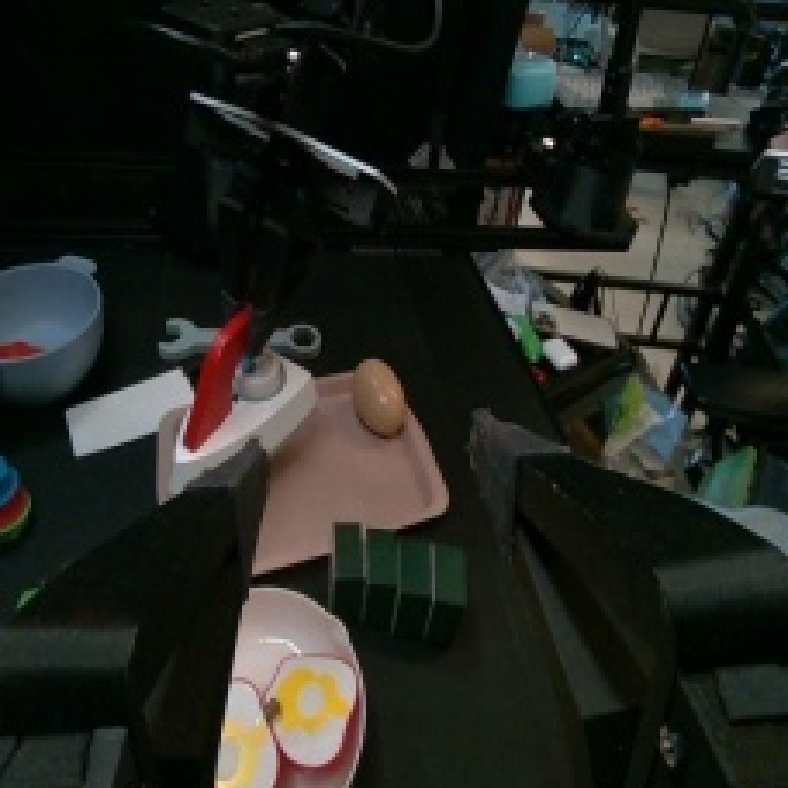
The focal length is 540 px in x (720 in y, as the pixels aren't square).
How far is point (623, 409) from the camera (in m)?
1.225
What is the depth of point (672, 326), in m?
1.787
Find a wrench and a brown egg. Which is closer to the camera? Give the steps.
Wrench: pixel (298, 343), depth ≈ 55.3 cm
Brown egg: pixel (378, 399), depth ≈ 46.9 cm
Comparison: 46.9 < 55.3
Closer to the camera: brown egg
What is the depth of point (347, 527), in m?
0.368
